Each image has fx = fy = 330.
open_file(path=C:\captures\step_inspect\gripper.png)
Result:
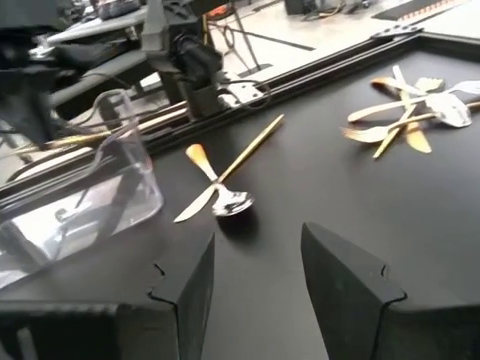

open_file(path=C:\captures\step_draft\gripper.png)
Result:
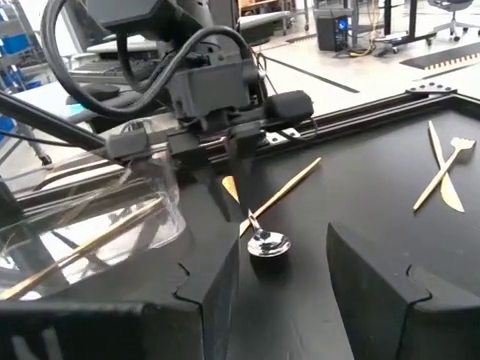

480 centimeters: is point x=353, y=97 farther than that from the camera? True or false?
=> false
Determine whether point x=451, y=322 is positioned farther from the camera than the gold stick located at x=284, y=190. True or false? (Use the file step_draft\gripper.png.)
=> false
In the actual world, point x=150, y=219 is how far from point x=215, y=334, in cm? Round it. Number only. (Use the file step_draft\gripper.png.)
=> 36
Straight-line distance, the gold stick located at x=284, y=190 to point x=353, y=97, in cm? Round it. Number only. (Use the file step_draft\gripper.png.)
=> 249
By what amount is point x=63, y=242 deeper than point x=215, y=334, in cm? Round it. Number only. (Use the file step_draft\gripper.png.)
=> 33
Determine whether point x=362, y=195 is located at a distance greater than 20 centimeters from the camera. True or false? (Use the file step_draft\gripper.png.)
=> true
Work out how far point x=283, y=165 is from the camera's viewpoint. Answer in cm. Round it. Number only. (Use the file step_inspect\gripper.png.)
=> 38
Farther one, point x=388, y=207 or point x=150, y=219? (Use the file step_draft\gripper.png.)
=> point x=150, y=219
